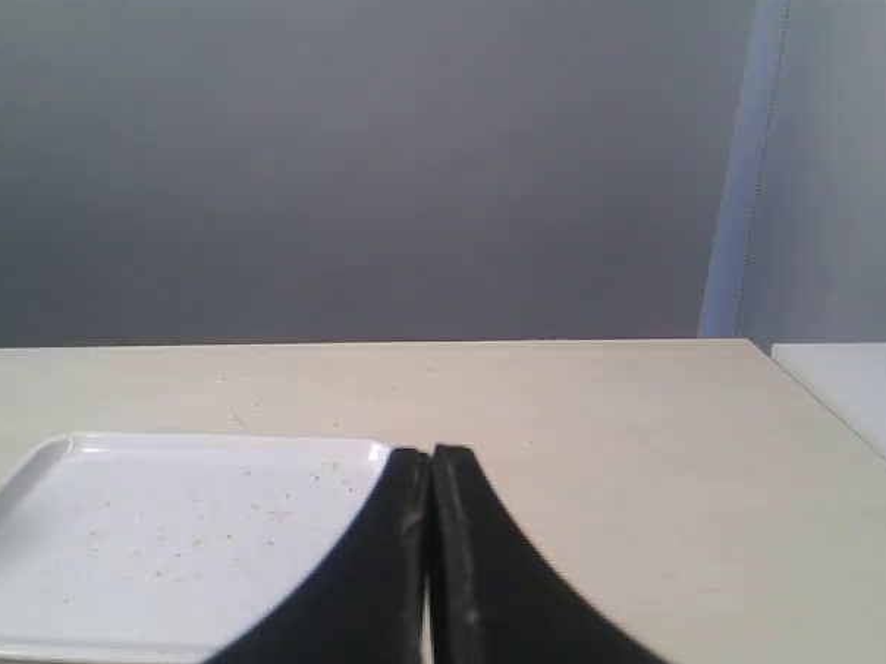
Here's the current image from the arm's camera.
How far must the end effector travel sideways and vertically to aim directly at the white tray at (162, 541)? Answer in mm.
162 millimetres to the left, 215 millimetres down.

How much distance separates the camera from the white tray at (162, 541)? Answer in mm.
443 millimetres.

